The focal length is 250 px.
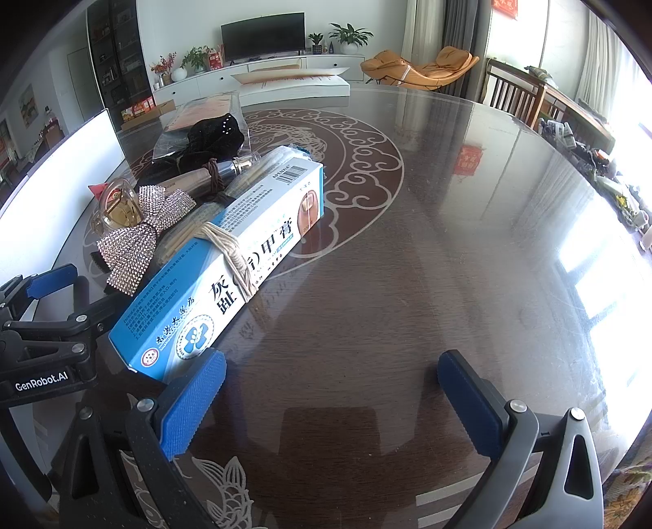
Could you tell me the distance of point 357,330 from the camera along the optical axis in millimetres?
126

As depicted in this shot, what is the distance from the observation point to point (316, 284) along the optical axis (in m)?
0.141

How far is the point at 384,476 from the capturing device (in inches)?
3.34

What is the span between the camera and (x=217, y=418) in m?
0.099

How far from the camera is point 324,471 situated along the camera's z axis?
8.7 centimetres

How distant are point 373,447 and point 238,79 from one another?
0.562 meters

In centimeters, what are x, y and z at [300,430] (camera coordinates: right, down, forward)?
(-1.3, 6.8, 9.8)

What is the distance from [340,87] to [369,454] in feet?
1.613

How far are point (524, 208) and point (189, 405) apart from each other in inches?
11.92

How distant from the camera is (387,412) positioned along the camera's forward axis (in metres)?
0.103

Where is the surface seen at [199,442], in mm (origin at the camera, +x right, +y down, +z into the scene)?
(-63, 78, 91)

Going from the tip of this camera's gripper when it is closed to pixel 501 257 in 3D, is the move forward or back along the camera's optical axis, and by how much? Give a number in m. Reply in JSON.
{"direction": "forward", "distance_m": 0.026}

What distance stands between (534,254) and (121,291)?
0.296 meters

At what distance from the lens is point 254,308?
0.132 m

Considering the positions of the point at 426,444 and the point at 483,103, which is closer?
the point at 426,444

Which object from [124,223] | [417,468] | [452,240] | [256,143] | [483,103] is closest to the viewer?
[417,468]

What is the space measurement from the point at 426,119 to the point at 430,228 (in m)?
0.263

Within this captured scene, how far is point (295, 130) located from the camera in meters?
0.263

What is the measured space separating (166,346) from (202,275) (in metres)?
0.035

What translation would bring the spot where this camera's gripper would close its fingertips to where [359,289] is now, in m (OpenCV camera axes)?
(0.015, -0.031, 0.010)

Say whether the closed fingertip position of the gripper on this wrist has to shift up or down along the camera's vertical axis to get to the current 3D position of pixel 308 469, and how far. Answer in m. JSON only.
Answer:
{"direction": "down", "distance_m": 0.047}

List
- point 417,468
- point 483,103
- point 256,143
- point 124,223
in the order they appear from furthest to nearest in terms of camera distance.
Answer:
point 483,103 > point 256,143 > point 124,223 > point 417,468

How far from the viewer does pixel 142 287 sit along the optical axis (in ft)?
0.376

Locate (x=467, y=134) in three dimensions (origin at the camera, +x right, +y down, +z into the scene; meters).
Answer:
(0.206, -0.220, 0.290)

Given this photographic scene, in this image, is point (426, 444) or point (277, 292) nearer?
point (426, 444)

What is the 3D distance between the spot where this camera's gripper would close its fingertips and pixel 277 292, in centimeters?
4.3

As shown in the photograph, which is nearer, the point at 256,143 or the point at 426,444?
the point at 426,444
